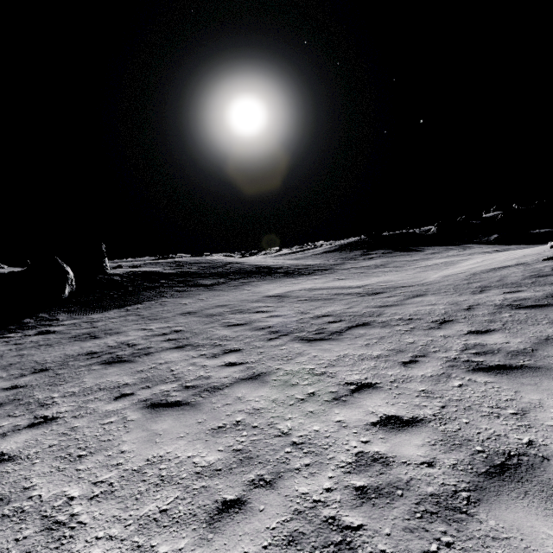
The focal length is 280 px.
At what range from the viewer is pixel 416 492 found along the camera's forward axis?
102 inches

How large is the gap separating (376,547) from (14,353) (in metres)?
13.7

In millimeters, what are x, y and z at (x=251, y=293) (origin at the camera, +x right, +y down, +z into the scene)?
(-1610, 1065, 17469)

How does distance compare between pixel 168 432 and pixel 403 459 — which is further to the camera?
pixel 168 432

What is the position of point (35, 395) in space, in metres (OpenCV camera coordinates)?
(-5.64, 2.79, 6.48)

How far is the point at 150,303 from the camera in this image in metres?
17.5

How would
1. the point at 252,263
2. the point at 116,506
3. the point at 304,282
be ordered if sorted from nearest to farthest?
the point at 116,506 → the point at 304,282 → the point at 252,263

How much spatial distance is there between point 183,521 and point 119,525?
64 centimetres

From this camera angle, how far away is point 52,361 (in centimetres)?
905

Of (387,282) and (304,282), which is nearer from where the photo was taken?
(387,282)

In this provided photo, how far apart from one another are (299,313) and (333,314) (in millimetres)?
1513

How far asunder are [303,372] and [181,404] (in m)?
2.39

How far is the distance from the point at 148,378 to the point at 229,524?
15.7ft

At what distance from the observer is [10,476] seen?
365cm

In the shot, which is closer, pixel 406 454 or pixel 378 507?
pixel 378 507

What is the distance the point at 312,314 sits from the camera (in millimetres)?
10977

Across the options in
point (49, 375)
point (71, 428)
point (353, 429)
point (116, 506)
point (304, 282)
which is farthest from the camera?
point (304, 282)

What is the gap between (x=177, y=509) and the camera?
2773 millimetres

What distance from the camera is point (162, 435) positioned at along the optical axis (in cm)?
413

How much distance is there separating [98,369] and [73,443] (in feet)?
13.1

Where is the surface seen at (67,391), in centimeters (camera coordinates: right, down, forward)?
(-485, 268, 643)

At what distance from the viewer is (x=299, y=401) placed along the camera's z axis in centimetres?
455

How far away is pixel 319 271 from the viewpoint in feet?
79.0
